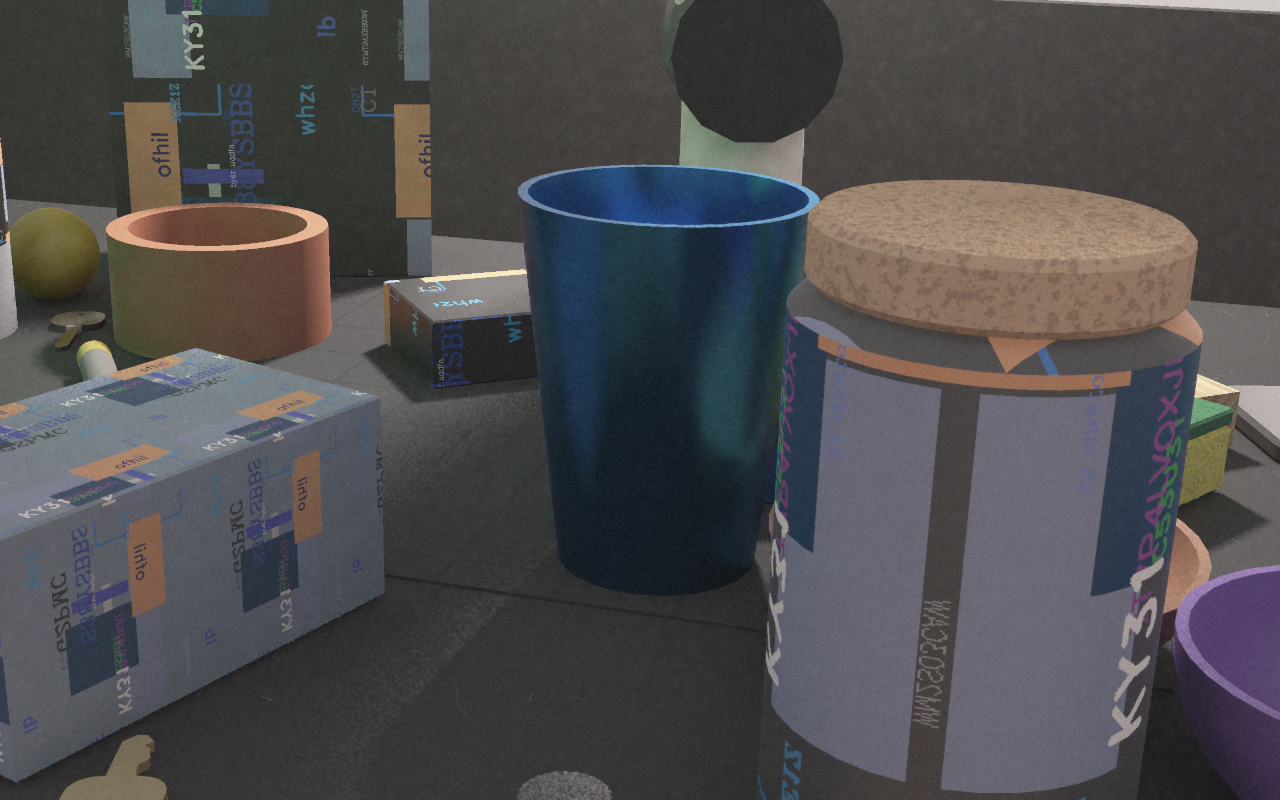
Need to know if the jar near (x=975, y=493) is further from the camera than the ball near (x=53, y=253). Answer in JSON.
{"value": false}

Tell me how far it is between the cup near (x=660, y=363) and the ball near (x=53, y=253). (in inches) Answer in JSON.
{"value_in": 16.0}

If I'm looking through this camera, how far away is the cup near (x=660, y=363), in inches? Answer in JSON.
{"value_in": 18.1}

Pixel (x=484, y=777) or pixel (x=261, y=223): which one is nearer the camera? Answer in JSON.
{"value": "pixel (x=484, y=777)"}

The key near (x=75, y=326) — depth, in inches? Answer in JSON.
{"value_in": 28.8}

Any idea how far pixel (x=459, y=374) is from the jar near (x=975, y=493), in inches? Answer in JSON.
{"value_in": 15.4}

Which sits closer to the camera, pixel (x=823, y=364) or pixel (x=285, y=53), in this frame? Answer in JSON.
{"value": "pixel (x=823, y=364)"}

